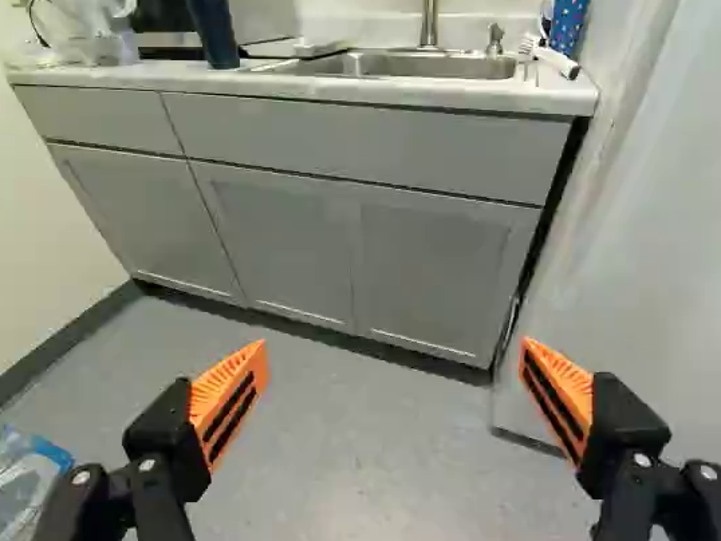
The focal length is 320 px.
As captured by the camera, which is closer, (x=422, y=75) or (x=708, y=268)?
(x=708, y=268)

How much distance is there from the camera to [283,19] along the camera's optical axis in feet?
3.627

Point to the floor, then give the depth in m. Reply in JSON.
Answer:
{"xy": [366, 477], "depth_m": 0.852}

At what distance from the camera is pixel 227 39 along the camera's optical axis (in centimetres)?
78.5

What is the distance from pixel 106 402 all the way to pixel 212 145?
0.922 m

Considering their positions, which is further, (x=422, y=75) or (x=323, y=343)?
(x=323, y=343)

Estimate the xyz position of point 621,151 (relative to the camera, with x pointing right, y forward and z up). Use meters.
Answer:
(0.338, 0.384, 0.154)

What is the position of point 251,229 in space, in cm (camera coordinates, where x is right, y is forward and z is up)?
(-33.1, 102.6, 12.4)

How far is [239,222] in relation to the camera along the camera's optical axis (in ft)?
3.375

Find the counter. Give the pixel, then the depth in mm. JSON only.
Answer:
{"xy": [353, 90], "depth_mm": 645}

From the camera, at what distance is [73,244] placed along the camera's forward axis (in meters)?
1.309

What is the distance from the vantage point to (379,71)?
1.039m

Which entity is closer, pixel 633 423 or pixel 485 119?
pixel 633 423

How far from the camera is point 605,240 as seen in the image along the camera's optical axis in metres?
0.459

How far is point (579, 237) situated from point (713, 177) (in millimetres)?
178

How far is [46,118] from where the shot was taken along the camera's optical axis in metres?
1.074

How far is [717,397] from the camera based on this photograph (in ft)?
1.797

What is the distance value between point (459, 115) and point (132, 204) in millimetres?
1138

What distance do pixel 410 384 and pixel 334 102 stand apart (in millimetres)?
849
